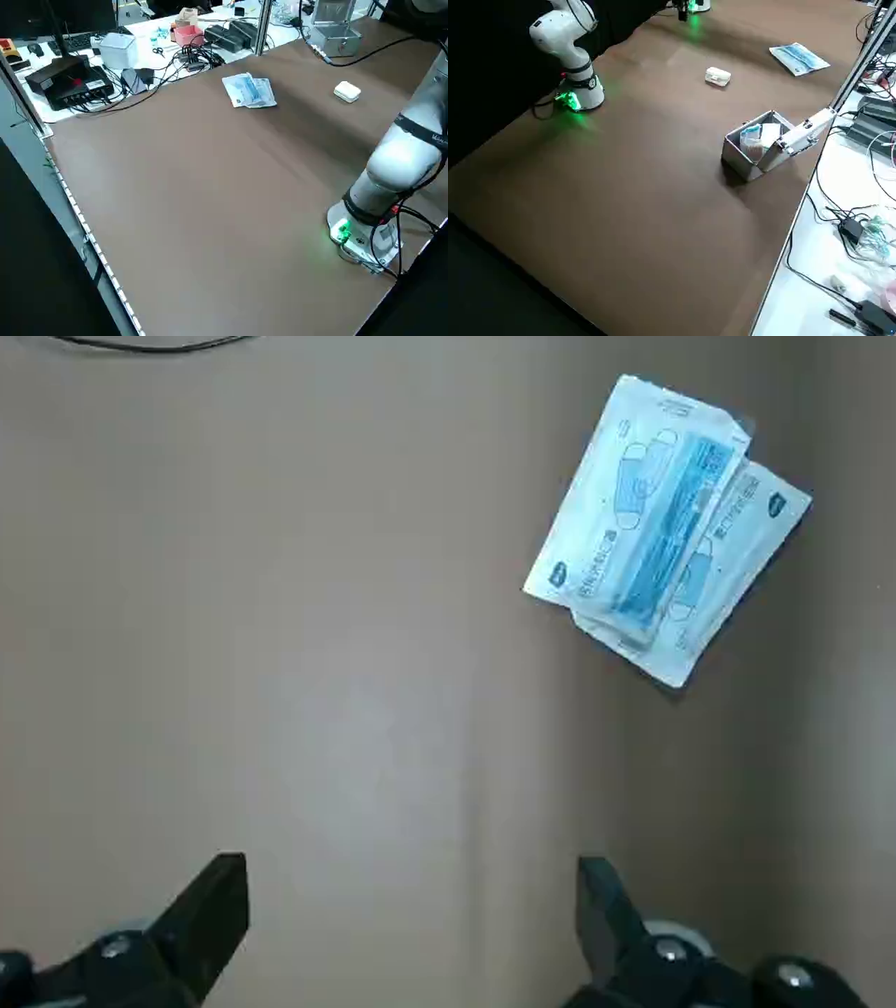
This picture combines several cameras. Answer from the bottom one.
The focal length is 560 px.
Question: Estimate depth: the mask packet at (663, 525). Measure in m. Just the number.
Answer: 0.589

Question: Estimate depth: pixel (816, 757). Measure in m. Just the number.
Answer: 0.629

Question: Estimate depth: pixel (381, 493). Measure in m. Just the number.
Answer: 0.617

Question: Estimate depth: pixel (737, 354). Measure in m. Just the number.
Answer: 0.588

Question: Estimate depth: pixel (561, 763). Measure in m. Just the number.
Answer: 0.641

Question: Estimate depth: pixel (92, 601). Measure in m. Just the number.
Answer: 0.643

